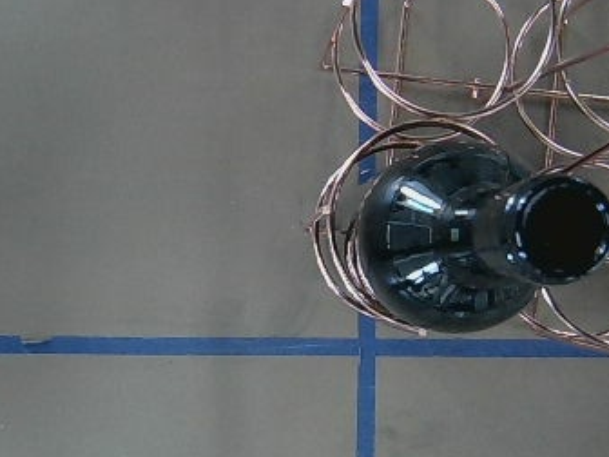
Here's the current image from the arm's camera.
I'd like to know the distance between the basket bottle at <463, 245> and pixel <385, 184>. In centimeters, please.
about 5.2 cm
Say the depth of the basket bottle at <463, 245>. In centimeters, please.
about 26.6 cm
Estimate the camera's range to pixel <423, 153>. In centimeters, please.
about 31.3 cm
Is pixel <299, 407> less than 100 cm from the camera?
yep
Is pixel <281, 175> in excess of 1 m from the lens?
nope
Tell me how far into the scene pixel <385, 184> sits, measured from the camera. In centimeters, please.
about 30.9 cm
